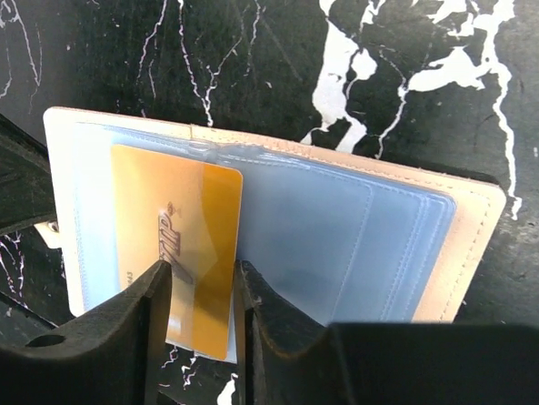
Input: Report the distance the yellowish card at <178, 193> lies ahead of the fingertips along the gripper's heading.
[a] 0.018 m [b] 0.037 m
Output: [a]
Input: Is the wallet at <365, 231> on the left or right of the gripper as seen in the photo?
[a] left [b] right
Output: [b]
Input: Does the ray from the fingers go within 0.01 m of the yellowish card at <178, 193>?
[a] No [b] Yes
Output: [a]
